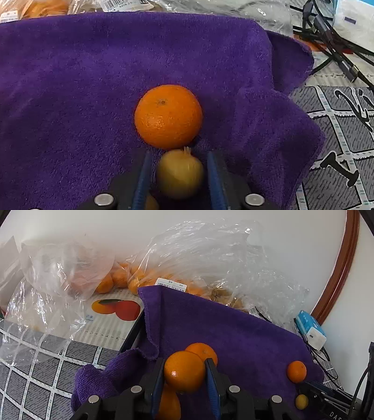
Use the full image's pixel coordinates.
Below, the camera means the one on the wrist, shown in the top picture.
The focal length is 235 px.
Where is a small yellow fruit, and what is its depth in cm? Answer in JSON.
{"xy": [180, 176], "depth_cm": 11.3}
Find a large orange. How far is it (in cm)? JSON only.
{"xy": [168, 116], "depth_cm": 13.2}
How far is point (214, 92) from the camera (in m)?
0.173
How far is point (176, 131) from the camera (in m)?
0.132
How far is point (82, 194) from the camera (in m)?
0.127
